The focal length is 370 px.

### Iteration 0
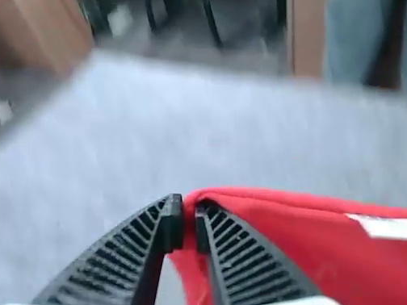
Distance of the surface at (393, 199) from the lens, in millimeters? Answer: about 296 millimeters
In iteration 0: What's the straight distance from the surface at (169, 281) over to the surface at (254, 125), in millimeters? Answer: about 172 millimeters
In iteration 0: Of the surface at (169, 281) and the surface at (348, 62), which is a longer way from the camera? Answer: the surface at (348, 62)

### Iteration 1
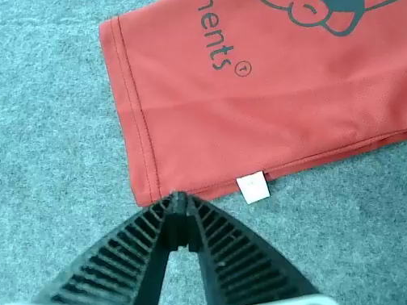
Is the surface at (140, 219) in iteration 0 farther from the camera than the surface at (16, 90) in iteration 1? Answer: no

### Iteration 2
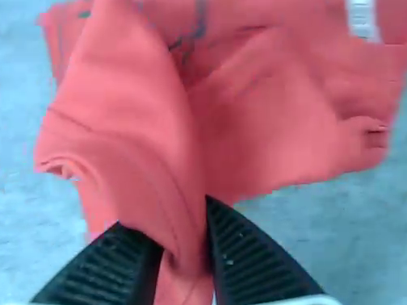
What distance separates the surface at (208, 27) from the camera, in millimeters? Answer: about 179 millimeters
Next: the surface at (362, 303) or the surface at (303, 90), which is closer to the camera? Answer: the surface at (303, 90)
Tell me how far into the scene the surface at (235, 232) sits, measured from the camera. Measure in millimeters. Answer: about 106 millimeters
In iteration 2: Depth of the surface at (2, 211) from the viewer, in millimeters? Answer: about 245 millimeters
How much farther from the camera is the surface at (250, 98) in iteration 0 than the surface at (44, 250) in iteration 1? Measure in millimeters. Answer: 132 millimeters
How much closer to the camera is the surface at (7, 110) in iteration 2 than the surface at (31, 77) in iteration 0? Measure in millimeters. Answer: 1563 millimeters
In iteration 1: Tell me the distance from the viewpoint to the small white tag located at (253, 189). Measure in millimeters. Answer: about 233 millimeters
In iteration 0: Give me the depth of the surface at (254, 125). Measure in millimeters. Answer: about 373 millimeters
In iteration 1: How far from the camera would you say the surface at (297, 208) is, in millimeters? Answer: about 228 millimeters
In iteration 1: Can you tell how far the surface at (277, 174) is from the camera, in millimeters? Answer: about 234 millimeters
